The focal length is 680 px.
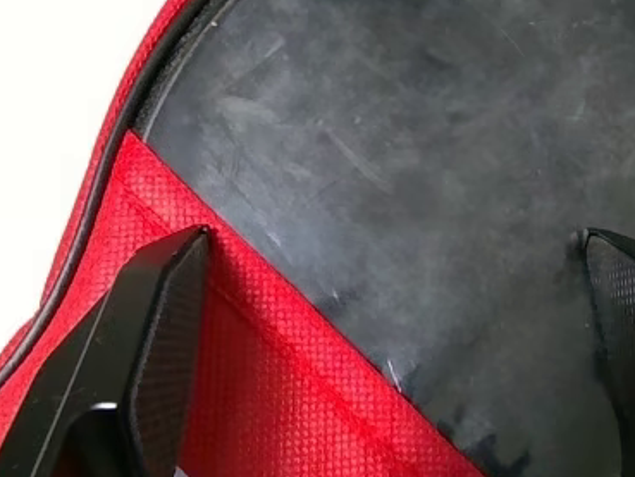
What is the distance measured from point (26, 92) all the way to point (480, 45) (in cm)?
9.5

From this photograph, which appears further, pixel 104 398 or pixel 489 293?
pixel 489 293

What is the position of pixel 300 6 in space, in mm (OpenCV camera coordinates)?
(-3, -47, 135)

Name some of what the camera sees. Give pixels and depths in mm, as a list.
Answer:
- ping-pong paddle (563, 123): 131 mm

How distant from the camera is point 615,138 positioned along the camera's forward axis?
13.0 cm

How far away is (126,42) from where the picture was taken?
0.484 feet

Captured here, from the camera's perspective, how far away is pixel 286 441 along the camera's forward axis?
126 millimetres

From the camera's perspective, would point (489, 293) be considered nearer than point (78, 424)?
No

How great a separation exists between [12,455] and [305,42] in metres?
0.091

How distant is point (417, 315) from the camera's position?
0.437 feet

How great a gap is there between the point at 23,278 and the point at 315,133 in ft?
0.214

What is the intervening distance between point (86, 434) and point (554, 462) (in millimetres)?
88

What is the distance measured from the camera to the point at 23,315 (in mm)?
140

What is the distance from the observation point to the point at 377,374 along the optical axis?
12.9 centimetres

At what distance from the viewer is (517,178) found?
0.130 m

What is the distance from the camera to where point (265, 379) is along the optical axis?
0.422ft

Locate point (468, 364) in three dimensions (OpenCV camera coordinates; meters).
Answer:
(0.030, 0.025, 0.132)
